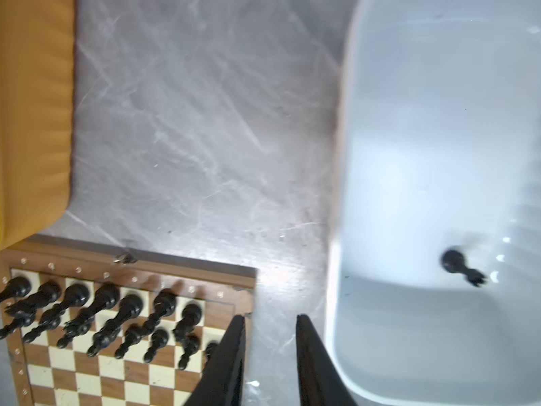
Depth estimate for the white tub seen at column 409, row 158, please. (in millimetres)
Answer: 172 millimetres
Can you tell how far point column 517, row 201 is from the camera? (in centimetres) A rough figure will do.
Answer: 17 centimetres
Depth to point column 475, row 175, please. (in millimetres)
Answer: 172 millimetres
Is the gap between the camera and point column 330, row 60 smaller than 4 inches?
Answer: no
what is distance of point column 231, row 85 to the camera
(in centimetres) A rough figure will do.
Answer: 17 centimetres
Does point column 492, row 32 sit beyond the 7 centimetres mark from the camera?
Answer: yes
